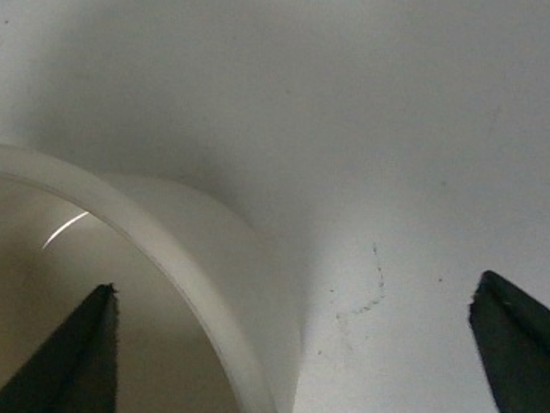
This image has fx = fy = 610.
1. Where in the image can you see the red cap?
Not found.
